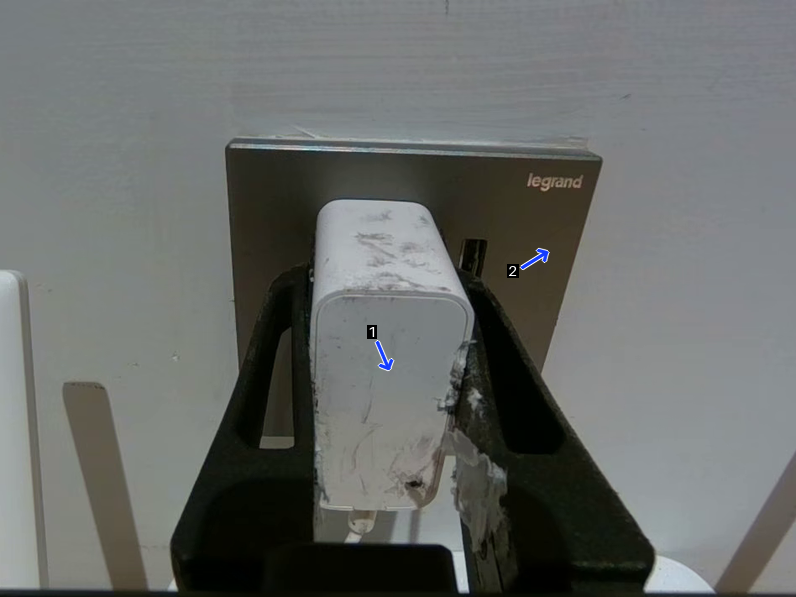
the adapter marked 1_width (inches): 1.1
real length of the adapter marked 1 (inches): 2.8
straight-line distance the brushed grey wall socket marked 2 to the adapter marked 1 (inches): 2.4
